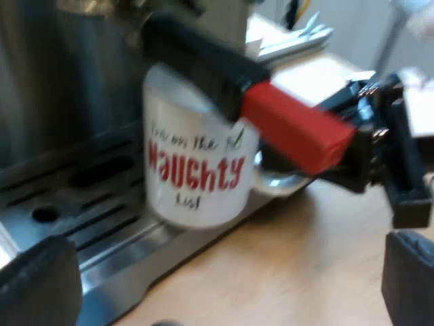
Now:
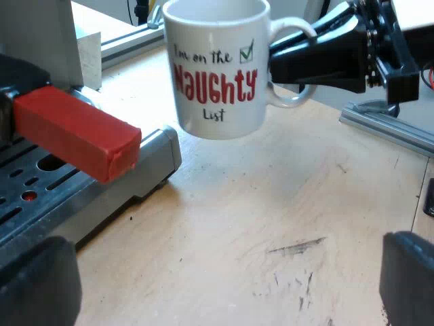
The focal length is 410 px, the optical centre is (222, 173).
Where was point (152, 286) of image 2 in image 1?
[289, 284]
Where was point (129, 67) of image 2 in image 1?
[277, 74]
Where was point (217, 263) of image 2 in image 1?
[354, 277]
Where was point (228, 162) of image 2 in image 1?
hidden
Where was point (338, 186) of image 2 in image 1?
out of view
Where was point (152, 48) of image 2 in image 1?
[300, 58]
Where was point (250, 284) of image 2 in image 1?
hidden
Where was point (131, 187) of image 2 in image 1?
hidden
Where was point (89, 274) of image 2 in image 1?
[232, 260]
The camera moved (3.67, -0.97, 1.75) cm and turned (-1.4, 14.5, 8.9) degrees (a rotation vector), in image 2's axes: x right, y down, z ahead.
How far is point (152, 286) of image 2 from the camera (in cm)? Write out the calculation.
Match in image 1: (289, 284)
Lens distortion: small
Corrected for the turn = (289, 284) rotated by (1.4, -14.5, -8.9) degrees = (200, 268)
Parallax in x = 200 - 152 = 48 px
Pixels from centre = 200 - 222 = -22 px
Depth = (focal length * move right - pixels from centre * move ahead) / parallax = (410 * 3.67 - (-22) * 1.75) / 48 = (1504.7 - (-38.5)) / 48 = 1543.2 / 48 = 32.1 cm
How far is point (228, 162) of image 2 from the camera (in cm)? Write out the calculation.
Match in image 1: hidden, so can't triangulate
Depth ~ 48.0 cm
